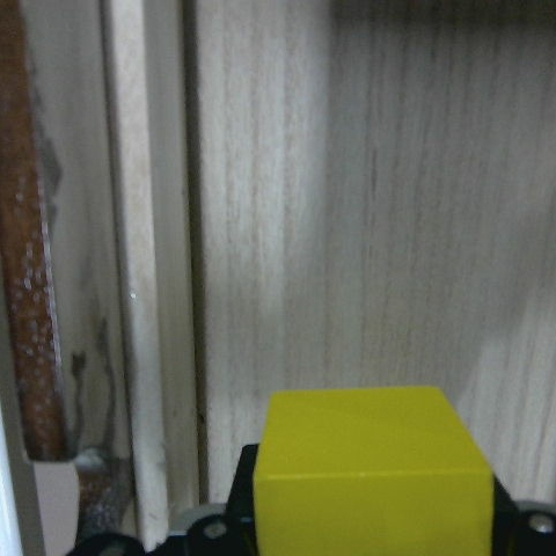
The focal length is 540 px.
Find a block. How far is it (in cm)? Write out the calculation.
Location: (368, 472)
Edges: (255, 471), (491, 471)
Apparent size = 491 - 255 = 236 px
Physical size ~ 4.8 cm
Distance = focal length * physical size / apparent size = 540 * 4.8 / 236 = 11.0 cm
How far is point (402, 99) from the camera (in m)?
0.158
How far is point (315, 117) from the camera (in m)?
0.158
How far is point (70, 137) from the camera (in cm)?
10.2
